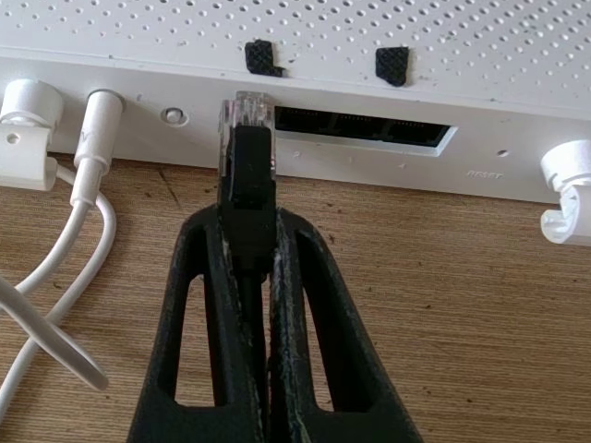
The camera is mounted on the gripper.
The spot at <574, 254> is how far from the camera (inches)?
7.0 inches.
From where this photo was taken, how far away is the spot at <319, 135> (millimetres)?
159 millimetres.
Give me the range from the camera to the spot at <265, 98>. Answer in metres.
0.145 metres.
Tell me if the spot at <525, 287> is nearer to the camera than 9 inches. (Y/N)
Y.
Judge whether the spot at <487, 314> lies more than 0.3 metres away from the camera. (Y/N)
N.
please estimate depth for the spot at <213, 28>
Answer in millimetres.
146 millimetres.
